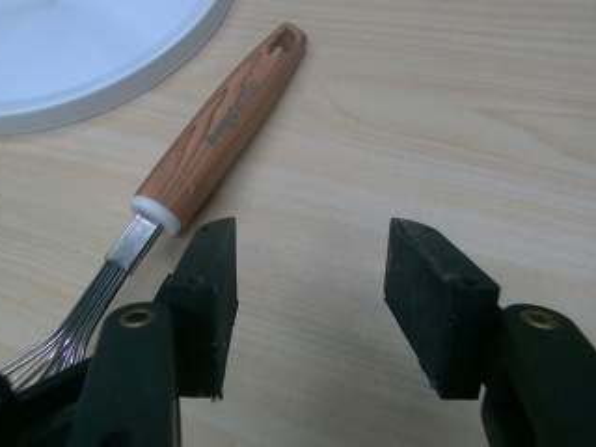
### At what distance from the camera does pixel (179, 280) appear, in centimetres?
7.1cm.

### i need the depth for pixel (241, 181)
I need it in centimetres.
17.2cm.

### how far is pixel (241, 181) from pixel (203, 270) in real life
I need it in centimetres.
10.0cm.

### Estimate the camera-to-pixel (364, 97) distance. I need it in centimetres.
18.9cm.

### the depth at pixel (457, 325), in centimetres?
7.2cm.

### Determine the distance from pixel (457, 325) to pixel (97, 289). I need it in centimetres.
12.1cm.

